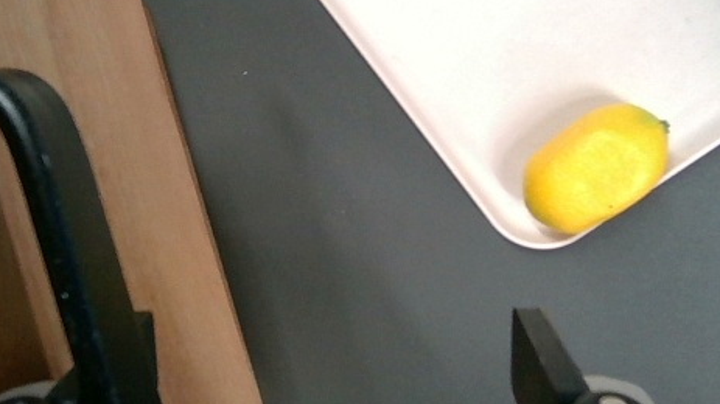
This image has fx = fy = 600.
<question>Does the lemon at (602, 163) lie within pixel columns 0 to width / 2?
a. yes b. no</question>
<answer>b</answer>
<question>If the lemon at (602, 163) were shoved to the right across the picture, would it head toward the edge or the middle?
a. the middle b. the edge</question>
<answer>b</answer>
